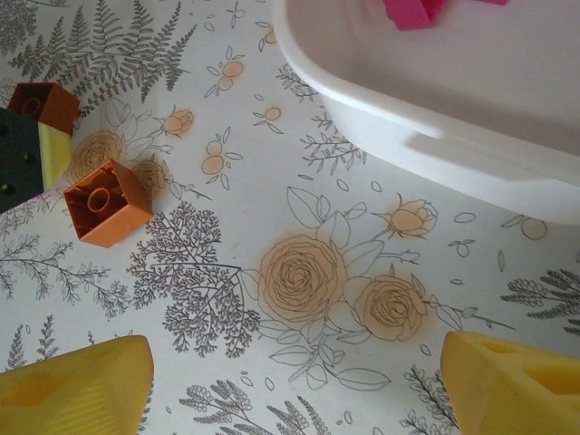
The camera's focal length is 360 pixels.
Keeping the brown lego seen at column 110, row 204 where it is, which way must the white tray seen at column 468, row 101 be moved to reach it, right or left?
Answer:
Left.
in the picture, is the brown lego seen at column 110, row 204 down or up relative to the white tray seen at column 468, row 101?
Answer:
Down.
